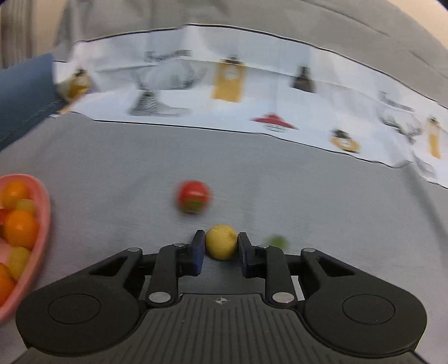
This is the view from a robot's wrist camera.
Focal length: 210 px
Judged by distance to the camera, the yellow fruit @ (221,245) versus the grey cloth @ (112,157) is closer.
The vertical direction in the picture that takes the red fruit @ (193,199) to the white printed cloth @ (251,92) is up.
The red fruit @ (193,199) is placed, relative to the grey cloth @ (112,157), to the right in this shot.
Pushing the white printed cloth @ (251,92) to the red fruit @ (193,199) moves it, in depth from the camera, closer
Horizontal move in the image needed to bring the yellow fruit @ (221,245) to the grey cloth @ (112,157): left.
If the robot picked up the grey cloth @ (112,157), it would carry it to the white printed cloth @ (251,92) by moving it to the right in the frame.
Toward the white printed cloth @ (251,92), the yellow fruit @ (221,245) must move in the image in this vertical direction: up.
Vertical direction in the photo, the white printed cloth @ (251,92) to the grey cloth @ (112,157): down.
